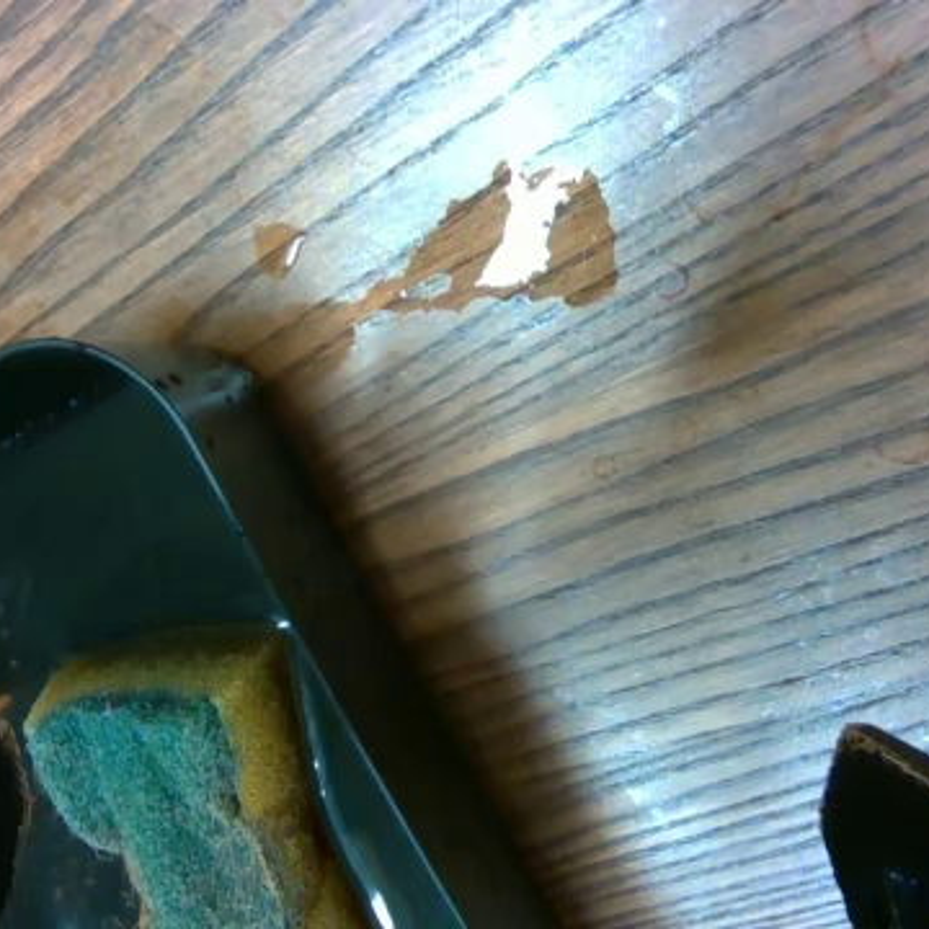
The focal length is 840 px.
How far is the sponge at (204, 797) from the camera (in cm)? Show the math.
True size ≈ 4.8 cm
Edges: (75, 835), (303, 769)
Apparent size = √((303 - 75)² + (835 - 769)²) = 237 px
Depth = focal length · true size / apparent size = 840 · 4.8 / 237 = 17.0 cm
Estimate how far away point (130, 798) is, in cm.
16.4
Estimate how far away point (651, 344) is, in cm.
14.8
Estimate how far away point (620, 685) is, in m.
0.168
